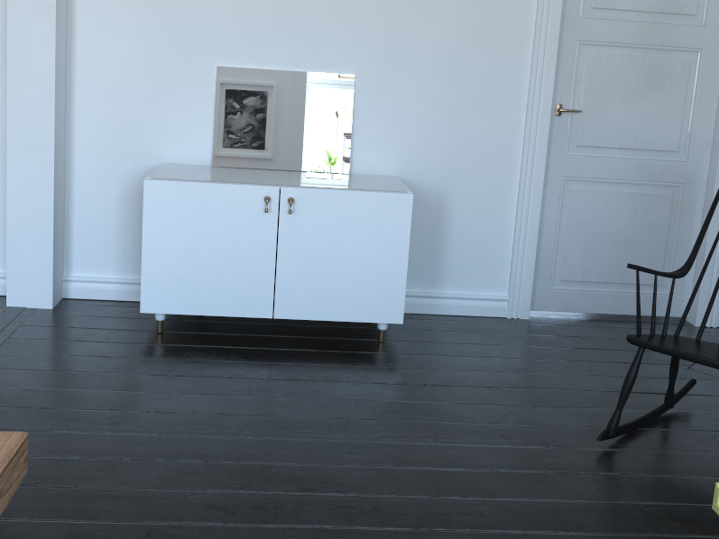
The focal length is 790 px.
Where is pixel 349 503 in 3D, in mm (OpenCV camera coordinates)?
(-31, 689, 2441)

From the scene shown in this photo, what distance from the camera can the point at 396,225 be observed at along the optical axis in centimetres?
360

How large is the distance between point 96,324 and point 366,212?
1.39 meters

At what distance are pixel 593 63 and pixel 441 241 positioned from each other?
4.00 ft

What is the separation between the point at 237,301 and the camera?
3627 mm

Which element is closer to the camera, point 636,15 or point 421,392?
point 421,392

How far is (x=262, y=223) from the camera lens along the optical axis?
3.54 m

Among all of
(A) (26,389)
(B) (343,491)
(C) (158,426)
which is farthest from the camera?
(A) (26,389)

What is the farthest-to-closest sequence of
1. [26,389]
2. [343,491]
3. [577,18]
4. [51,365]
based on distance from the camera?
[577,18], [51,365], [26,389], [343,491]

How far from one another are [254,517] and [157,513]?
0.28m

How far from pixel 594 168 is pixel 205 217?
2104 millimetres

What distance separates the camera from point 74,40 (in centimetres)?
379

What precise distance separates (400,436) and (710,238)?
2374 millimetres

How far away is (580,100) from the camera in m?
4.16

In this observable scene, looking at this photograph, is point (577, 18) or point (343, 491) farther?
point (577, 18)

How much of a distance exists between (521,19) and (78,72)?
88.6 inches

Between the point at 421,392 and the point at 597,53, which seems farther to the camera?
the point at 597,53

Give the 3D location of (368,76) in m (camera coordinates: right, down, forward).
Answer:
(0.05, -0.98, 3.97)

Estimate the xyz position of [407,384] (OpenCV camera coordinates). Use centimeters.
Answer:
(20, 47, 336)

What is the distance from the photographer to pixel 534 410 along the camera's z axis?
3203 mm

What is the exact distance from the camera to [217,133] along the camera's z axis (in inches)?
155

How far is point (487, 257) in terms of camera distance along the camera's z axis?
14.0 feet

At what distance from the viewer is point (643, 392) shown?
136 inches
